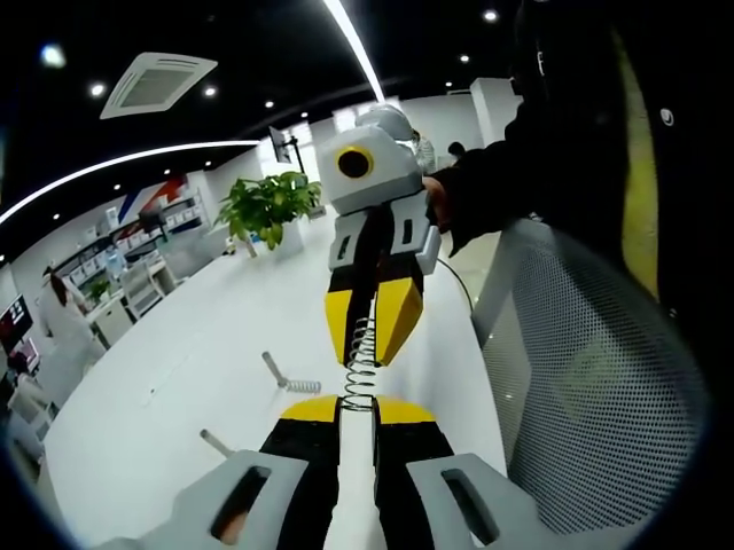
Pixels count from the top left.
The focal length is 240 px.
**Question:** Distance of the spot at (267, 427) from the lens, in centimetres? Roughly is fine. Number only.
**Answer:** 25

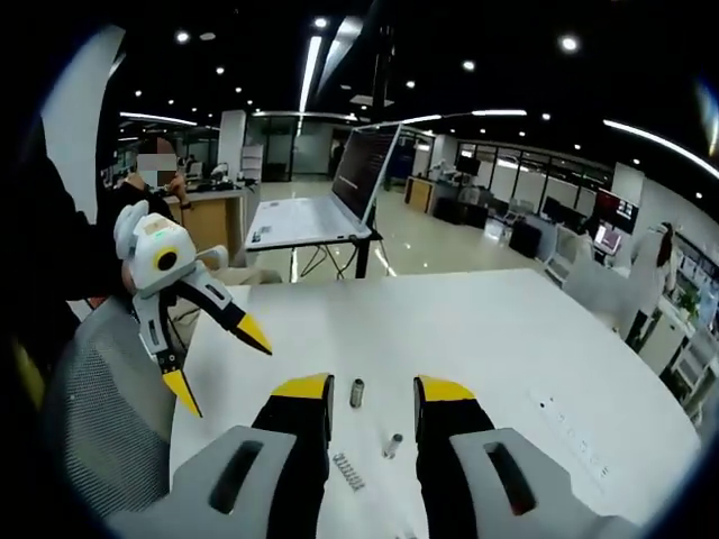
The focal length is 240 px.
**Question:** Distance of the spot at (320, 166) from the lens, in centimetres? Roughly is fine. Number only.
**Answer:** 536

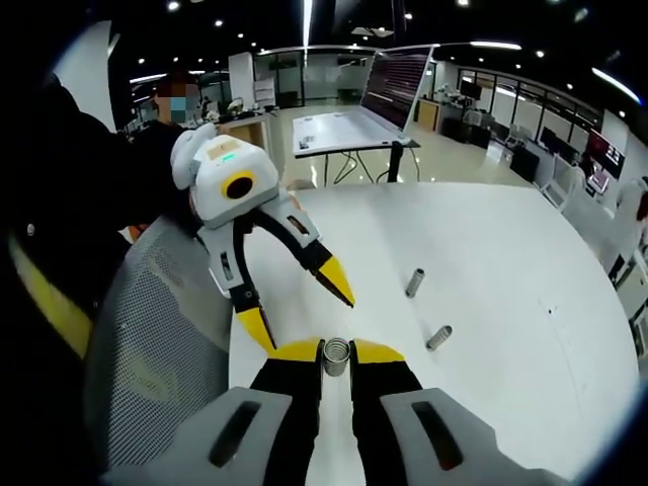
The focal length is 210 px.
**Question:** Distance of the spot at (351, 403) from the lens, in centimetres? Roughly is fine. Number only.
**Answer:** 21

